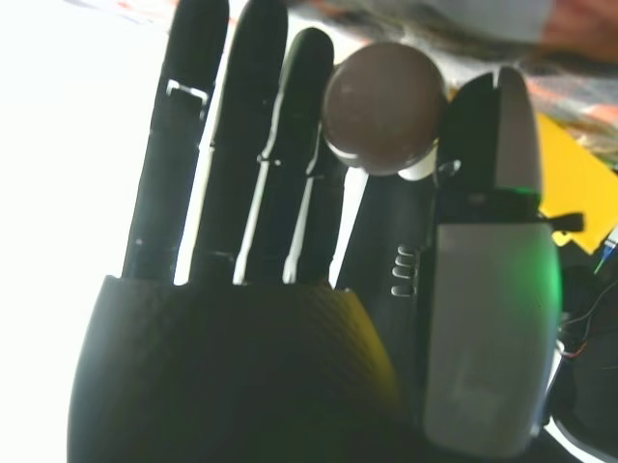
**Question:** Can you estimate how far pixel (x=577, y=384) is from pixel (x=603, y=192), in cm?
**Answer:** They're about 69.4 centimetres apart.

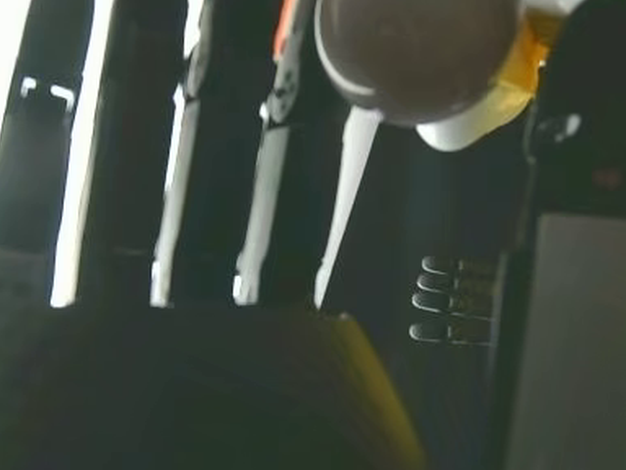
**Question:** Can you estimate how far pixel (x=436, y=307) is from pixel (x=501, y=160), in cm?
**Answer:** They're about 26.1 centimetres apart.

